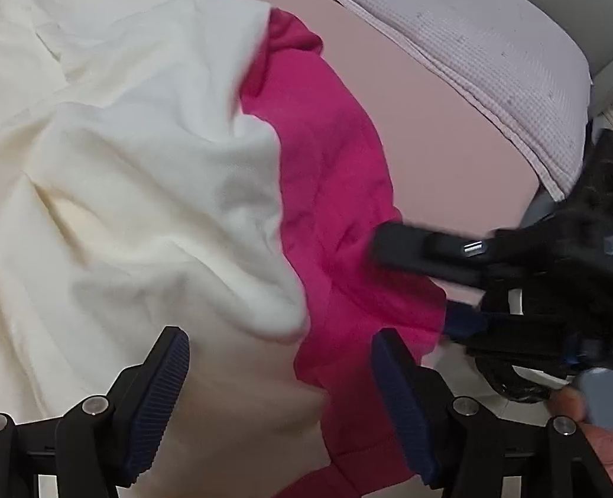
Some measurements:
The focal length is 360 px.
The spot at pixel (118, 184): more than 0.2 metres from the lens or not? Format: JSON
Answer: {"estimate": false}
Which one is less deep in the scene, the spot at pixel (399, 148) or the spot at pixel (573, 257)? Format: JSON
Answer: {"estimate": "spot at pixel (573, 257)"}
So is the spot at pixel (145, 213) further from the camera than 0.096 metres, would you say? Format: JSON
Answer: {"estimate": true}
